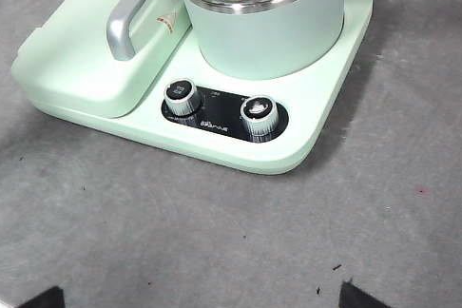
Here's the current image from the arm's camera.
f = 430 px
Tap the knob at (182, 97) on its side farthest from the lid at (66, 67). Does it scoot right or left as the camera sees it?
[a] right [b] left
Answer:
[b]
To grab the lid, should the gripper move toward the right or left side of the image?
[a] right [b] left
Answer:
[b]
